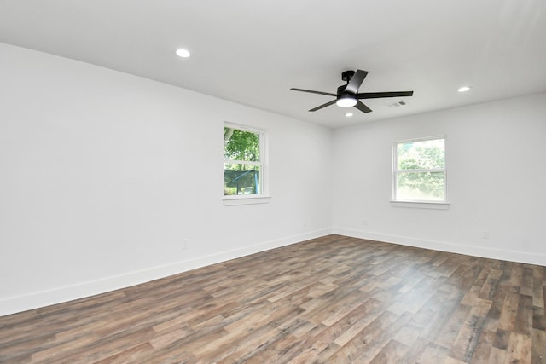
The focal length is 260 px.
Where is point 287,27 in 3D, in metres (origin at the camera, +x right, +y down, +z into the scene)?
(0.13, -1.37, 2.32)

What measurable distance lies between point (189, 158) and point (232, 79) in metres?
1.29

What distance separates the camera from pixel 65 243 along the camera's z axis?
9.27 ft

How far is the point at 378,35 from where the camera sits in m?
2.43

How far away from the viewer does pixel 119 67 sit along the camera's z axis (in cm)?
312

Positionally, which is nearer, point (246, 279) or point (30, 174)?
point (30, 174)

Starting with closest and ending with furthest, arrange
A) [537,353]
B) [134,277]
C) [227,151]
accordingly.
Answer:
[537,353], [134,277], [227,151]

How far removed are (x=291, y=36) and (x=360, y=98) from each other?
1.12 meters

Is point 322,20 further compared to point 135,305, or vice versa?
point 135,305

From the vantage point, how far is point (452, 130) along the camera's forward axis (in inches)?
188

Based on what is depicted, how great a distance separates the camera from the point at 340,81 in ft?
11.5

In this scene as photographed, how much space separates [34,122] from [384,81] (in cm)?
408

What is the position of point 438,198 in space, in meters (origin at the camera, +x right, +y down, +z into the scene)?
(3.16, 0.31, 5.01)

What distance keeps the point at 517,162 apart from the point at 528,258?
4.96 ft

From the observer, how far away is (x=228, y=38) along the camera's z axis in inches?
98.7

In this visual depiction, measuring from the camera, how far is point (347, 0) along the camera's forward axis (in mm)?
1973

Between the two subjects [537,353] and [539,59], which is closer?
[537,353]

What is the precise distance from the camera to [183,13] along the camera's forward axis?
214 centimetres

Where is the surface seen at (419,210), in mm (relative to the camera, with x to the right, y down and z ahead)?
(2901, 558, 5180)

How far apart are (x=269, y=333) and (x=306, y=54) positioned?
2736mm

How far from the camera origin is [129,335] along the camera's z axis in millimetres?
2162

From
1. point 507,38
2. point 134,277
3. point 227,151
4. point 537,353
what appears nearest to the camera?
point 537,353

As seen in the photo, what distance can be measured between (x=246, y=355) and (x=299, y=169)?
4113mm
